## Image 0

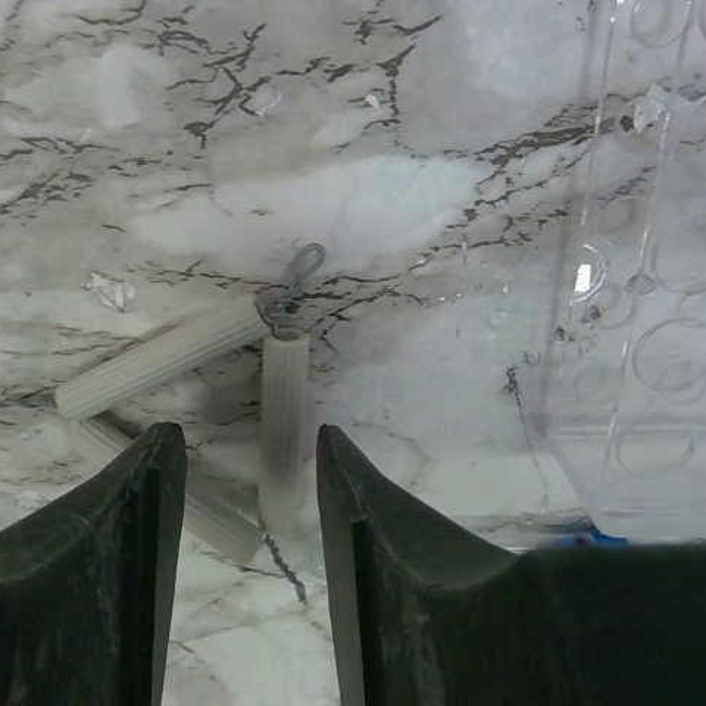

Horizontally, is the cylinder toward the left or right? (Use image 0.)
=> Left
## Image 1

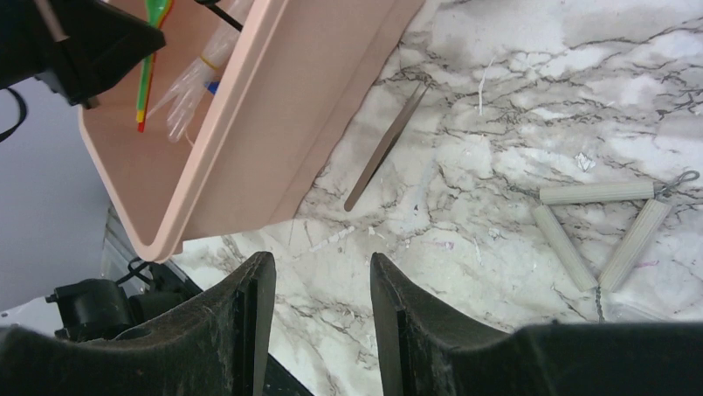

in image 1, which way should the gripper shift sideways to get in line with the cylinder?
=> Right
